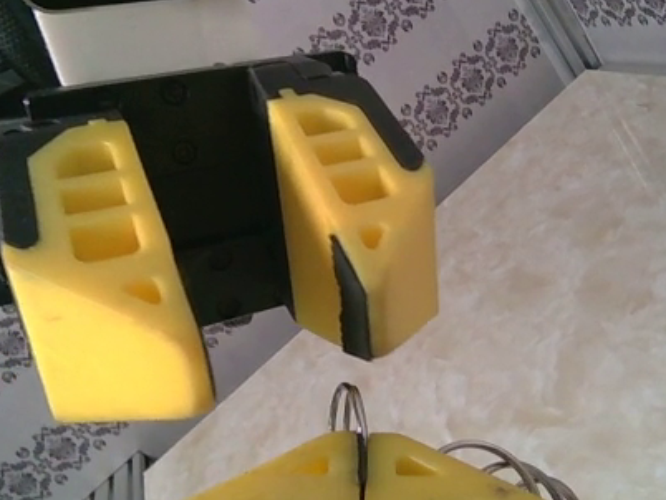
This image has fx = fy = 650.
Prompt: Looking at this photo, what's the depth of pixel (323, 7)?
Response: 71.3 centimetres.

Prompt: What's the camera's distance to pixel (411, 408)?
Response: 54.7 centimetres.

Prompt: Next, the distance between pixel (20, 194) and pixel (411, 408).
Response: 46.7 centimetres.

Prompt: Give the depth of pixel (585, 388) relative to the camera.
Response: 44.6 centimetres.

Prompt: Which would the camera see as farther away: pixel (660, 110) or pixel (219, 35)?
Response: Pixel (660, 110).

